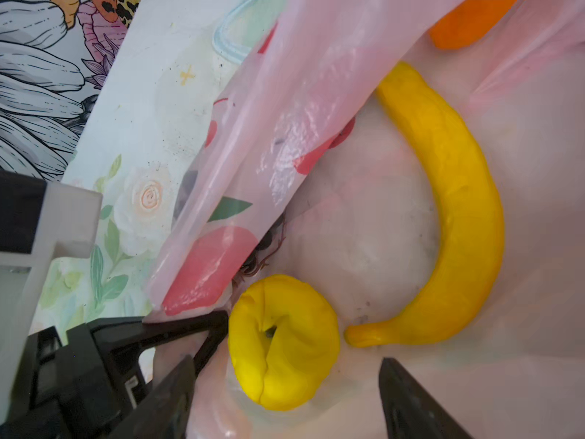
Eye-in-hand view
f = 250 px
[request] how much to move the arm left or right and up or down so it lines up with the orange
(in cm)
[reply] right 11; up 12
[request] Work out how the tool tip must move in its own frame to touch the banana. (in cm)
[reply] right 9; up 4; forward 6
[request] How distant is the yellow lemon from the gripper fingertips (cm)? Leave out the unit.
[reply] 4
